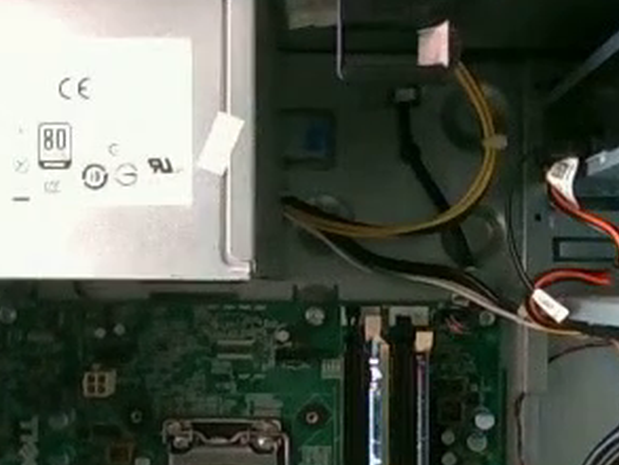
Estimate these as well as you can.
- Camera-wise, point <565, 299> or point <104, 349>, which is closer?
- point <565, 299>
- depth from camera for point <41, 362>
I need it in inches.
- approx. 14.1 inches
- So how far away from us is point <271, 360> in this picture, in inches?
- approx. 14.0 inches
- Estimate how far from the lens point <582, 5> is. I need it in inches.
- approx. 10.3 inches
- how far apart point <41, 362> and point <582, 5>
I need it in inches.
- approx. 10.0 inches
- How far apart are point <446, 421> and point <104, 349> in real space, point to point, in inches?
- approx. 5.8 inches
